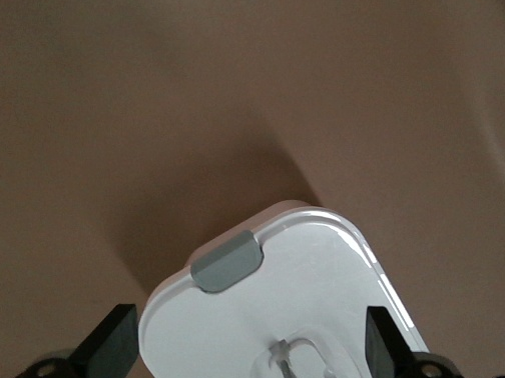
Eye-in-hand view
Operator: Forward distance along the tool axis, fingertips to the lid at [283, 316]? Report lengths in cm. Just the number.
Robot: 19.8
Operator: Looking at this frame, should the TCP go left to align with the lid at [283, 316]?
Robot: no
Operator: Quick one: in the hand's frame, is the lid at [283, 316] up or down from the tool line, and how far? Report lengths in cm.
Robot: 8.5 down
